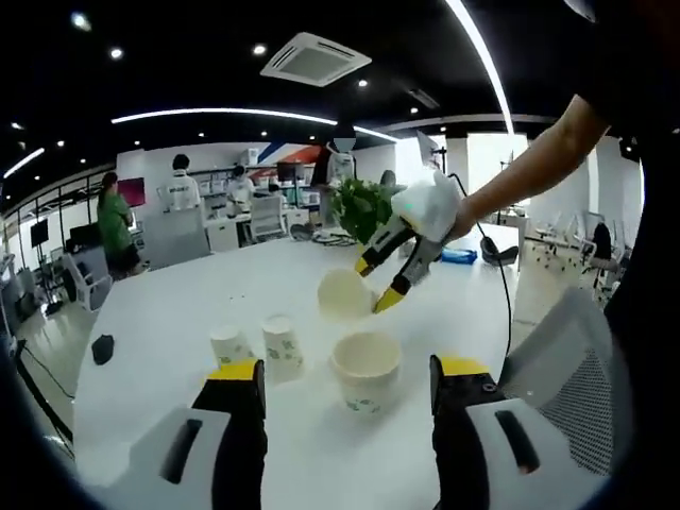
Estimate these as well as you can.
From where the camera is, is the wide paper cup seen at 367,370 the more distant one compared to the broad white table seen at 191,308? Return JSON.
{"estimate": false}
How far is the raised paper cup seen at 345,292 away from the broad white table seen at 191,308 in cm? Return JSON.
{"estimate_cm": 47.2}
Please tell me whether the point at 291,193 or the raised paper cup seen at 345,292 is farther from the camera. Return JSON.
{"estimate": "point at 291,193"}
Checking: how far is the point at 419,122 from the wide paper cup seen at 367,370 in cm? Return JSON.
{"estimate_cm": 583.3}
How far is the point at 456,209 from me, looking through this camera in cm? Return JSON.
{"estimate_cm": 23.0}
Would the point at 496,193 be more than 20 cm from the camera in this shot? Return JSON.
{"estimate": true}
